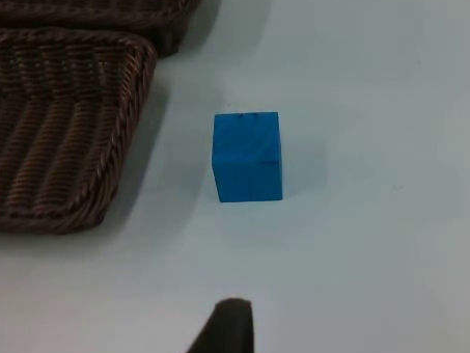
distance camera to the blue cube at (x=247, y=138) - 46.3 centimeters
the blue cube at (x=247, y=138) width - 4.9 centimeters
